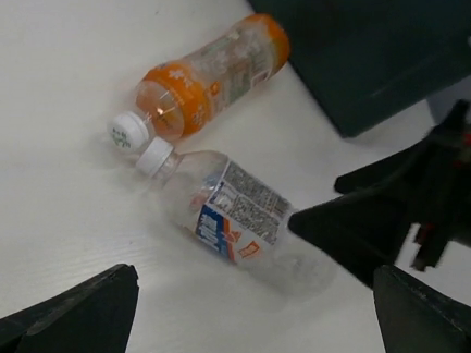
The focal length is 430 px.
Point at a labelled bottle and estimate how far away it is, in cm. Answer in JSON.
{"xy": [184, 93], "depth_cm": 34.2}
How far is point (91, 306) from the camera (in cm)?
11.4
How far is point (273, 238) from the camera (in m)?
0.351
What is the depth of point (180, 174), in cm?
33.6
